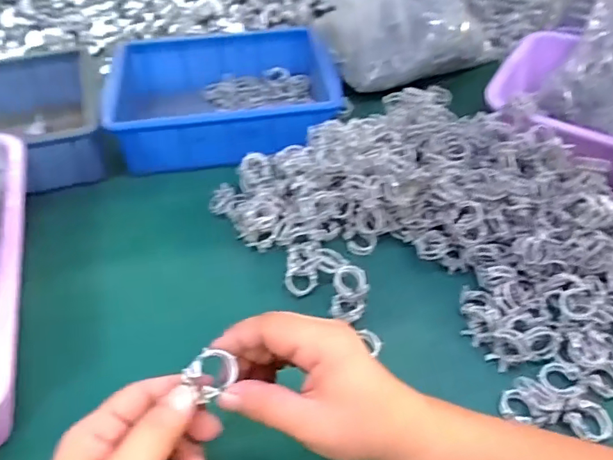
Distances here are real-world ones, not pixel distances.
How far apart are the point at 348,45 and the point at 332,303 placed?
33.0 cm

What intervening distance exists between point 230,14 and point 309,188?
1.205 ft

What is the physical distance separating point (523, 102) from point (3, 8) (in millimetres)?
688

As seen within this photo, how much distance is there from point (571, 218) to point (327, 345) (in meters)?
0.27

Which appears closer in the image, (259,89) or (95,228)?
(95,228)

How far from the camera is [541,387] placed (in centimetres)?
35.7

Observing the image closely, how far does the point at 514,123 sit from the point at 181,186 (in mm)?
348

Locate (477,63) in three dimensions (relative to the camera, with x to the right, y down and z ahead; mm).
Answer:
(223, -218, 641)

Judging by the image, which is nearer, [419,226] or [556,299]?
[556,299]

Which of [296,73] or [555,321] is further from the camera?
[296,73]

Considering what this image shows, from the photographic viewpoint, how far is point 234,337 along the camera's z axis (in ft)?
0.91

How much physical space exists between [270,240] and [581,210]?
0.27 m

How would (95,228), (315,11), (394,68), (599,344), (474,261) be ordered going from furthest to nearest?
(315,11)
(394,68)
(95,228)
(474,261)
(599,344)

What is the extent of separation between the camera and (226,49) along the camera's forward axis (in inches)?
24.01

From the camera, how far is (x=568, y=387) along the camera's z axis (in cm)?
35.6

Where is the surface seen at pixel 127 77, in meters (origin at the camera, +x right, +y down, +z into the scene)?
(-0.219, -0.186, 0.599)

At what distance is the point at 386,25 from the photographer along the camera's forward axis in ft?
1.91

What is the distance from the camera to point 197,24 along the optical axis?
0.69 m

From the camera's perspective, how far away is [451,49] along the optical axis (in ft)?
1.96

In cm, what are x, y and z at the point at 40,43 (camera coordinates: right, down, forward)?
(-36.9, -25.9, 68.1)

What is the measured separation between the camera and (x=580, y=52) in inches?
19.44

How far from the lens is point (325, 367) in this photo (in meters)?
0.26

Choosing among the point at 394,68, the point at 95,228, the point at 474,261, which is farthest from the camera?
the point at 394,68
